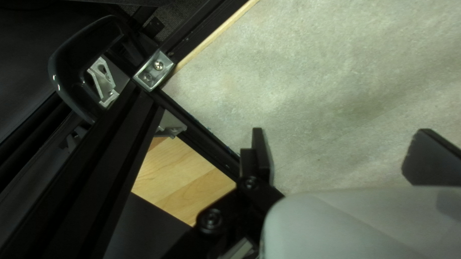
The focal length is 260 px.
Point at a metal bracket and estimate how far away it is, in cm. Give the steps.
Pixel: (157, 67)
Edges: (141, 85), (167, 56)
Span in the image = √((167 - 141)² + (85 - 56)²) = 39 px
Physical span ≈ 3.4 cm
Depth = focal length × physical span / span in the image = 260 × 3.4 / 39 = 22.7 cm
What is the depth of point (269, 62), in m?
0.232
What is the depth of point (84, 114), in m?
0.233
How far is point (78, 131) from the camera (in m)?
0.278
